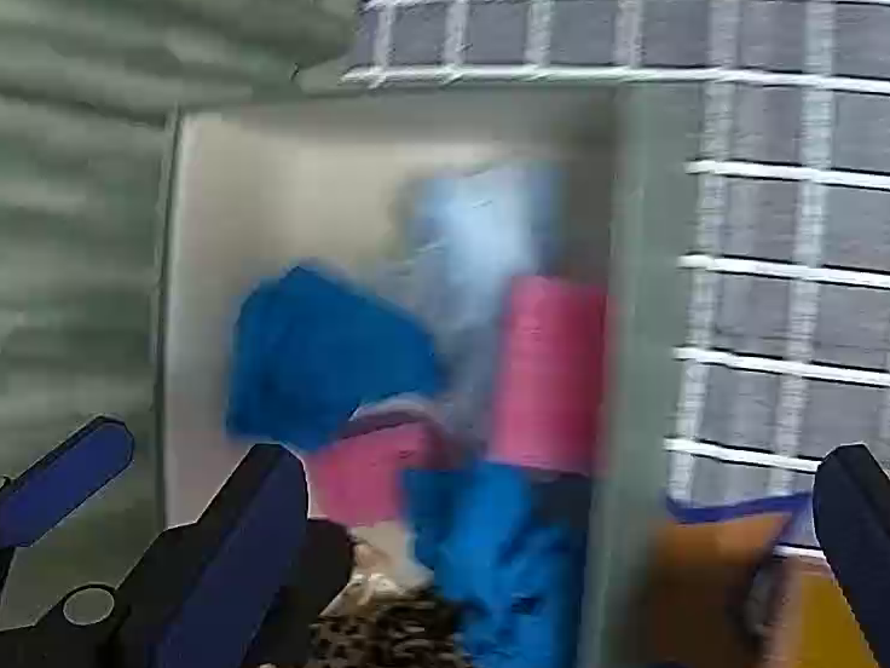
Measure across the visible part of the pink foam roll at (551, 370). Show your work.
Physical size ≈ 6.9 cm
Edge pixels: (537, 472), (564, 279)
Size in the image = √((564 − 537)² + (472 − 279)²) = 195 px
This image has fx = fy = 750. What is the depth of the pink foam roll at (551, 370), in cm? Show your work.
Distance = focal length × physical size / size in the image = 750 × 6.9 / 195 = 26.5 cm
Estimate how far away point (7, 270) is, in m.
0.61
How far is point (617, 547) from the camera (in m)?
0.22
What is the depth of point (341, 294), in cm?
32.0
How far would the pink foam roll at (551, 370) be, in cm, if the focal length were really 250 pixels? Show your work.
Distance = focal length × physical size / size in the image = 250 × 6.9 / 195 = 8.8 cm
